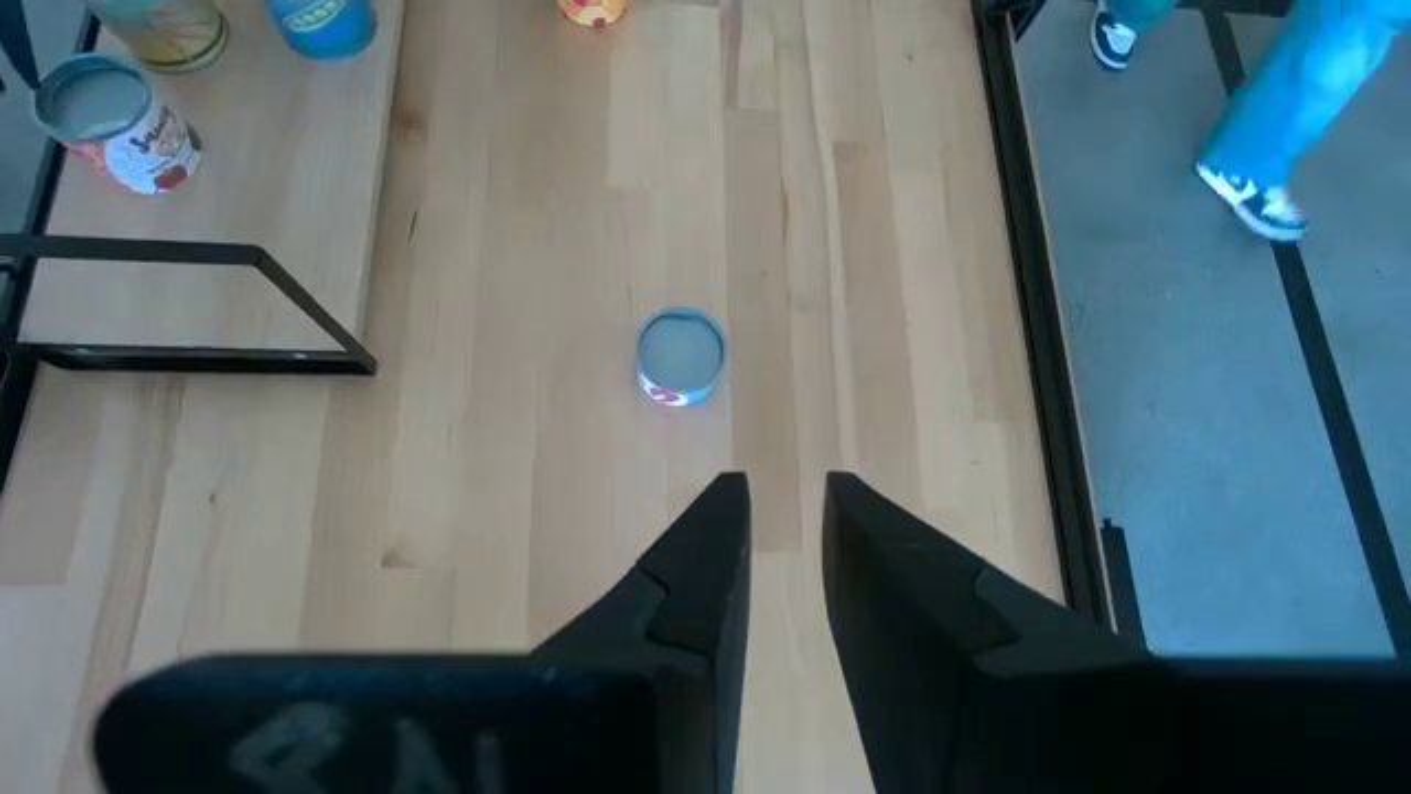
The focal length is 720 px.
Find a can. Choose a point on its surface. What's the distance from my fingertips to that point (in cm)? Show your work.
Where the fingertips would meet: at (774, 514), depth ≈ 10.9 cm
Can: at (104, 113), depth ≈ 43.1 cm
Ahead = object depth - fingertip depth = 43.1 - 10.9 = 32.2 cm
Right of the fingertips ≈ -37.6 cm
Down from the fingertips ≈ -18.8 cm
Straight-line distance = sqrt(ahead^2 + right^2 + down^2) = sqrt(32.2^2 + (-37.6)^2 + (-18.8)^2) = 53.0 cm
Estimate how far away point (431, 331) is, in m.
0.518
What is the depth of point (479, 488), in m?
0.491
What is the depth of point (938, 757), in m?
0.066
